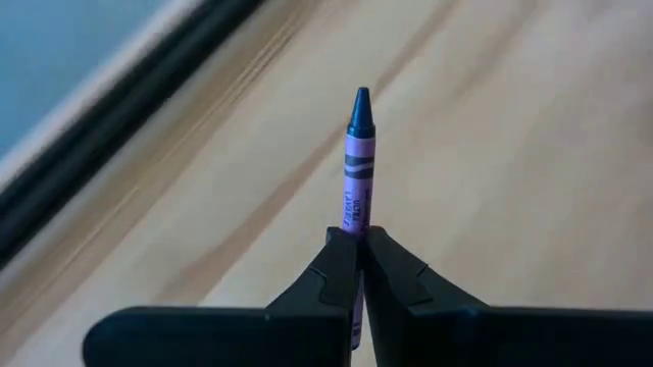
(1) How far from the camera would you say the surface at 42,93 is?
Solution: The camera is 18 cm from the surface at 42,93.
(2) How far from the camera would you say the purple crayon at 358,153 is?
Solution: The camera is 9 cm from the purple crayon at 358,153.
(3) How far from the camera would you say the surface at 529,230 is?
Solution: The camera is 20 cm from the surface at 529,230.
